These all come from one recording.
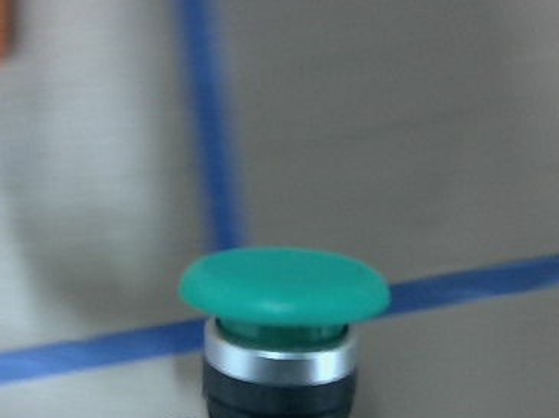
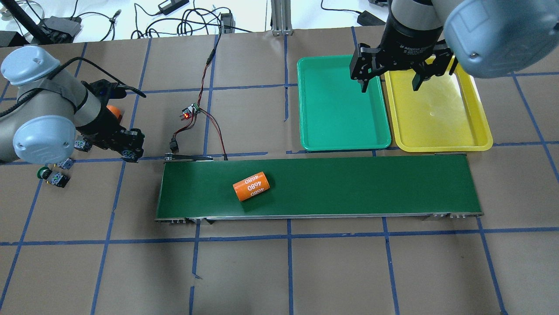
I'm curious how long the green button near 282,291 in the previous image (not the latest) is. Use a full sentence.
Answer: The true length of the green button near 282,291 in the previous image (not the latest), not its pixel size, is 3.7 cm.
